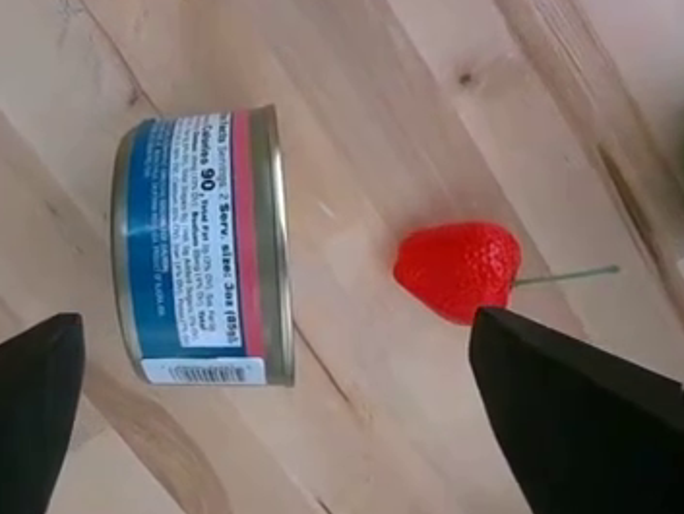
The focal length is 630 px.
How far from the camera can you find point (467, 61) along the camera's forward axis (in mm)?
236

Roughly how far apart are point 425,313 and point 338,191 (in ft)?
0.198

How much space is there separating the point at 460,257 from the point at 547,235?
53 mm

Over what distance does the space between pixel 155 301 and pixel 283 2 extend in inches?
4.77

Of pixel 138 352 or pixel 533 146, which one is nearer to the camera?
pixel 138 352

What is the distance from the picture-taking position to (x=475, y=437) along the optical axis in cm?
27.5

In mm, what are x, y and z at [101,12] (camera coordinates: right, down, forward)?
(-83, -85, 205)

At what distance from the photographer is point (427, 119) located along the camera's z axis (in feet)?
0.782

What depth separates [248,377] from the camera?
0.558 feet

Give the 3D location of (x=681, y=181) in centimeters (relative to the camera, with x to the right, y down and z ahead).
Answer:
(12.8, -2.9, 26.5)

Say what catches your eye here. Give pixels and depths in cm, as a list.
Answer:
- blue-labelled tin (204, 251): 15.3 cm
- strawberry (460, 268): 22.2 cm

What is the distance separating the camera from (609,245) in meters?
0.266

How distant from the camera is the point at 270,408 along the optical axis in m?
0.254

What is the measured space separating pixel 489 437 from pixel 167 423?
133 millimetres

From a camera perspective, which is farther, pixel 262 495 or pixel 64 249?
pixel 262 495

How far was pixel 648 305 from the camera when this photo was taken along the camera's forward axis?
27.6 cm

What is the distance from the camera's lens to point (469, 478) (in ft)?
0.918

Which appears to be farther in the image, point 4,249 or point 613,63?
point 613,63
